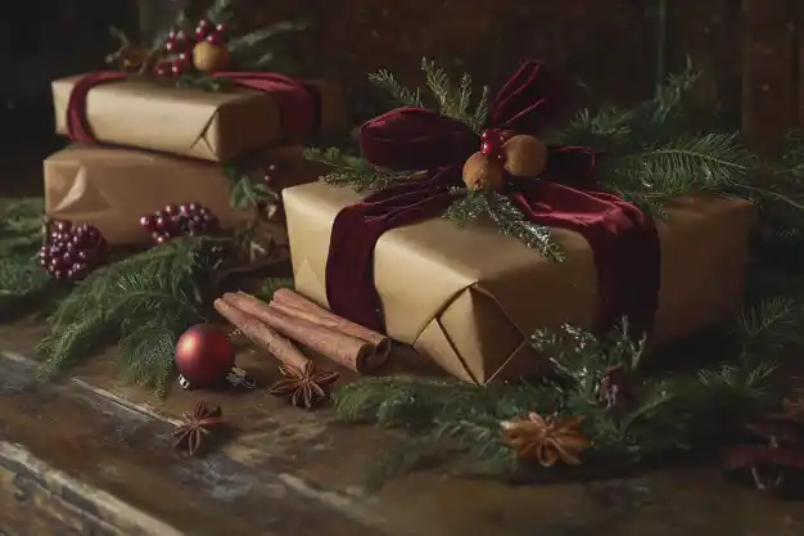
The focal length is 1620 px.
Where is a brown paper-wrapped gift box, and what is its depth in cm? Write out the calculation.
Location: (515, 283)
Edges: (296, 279), (742, 275)
Apparent size = sqrt((742 - 296)^2 + (279 - 275)^2) = 446 px
True size: about 21.0 cm
Depth = focal length * true size / apparent size = 1620 * 21.0 / 446 = 76.3 cm
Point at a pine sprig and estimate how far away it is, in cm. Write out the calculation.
Location: (563, 396)
Edges: (343, 419), (778, 392)
Apparent size = sqrt((778 - 343)^2 + (419 - 392)^2) = 436 px
True size: about 19.4 cm
Depth = focal length * true size / apparent size = 1620 * 19.4 / 436 = 72.1 cm
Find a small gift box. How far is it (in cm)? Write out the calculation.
Location: (519, 262)
Edges: (288, 220), (742, 262)
Apparent size = sqrt((742 - 288)^2 + (262 - 220)^2) = 456 px
True size: about 22.1 cm
Depth = focal length * true size / apparent size = 1620 * 22.1 / 456 = 78.5 cm
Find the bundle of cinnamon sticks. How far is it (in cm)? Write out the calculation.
Location: (303, 330)
Edges: (215, 303), (387, 356)
Apparent size = sqrt((387 - 215)^2 + (356 - 303)^2) = 180 px
True size: about 9.1 cm
Depth = focal length * true size / apparent size = 1620 * 9.1 / 180 = 81.9 cm
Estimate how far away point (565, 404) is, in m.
0.725
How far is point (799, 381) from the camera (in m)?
0.767
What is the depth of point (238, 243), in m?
0.945
